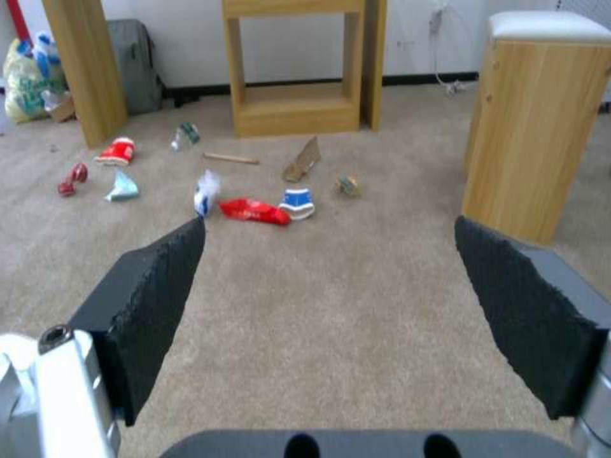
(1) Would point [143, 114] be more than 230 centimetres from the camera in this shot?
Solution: no
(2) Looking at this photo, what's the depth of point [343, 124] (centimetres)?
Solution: 141.3 centimetres
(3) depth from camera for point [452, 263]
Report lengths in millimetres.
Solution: 792 millimetres
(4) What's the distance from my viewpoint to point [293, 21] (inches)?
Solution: 71.0 inches
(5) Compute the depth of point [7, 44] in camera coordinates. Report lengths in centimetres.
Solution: 191.0 centimetres
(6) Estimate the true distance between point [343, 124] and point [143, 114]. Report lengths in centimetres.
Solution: 113.9 centimetres
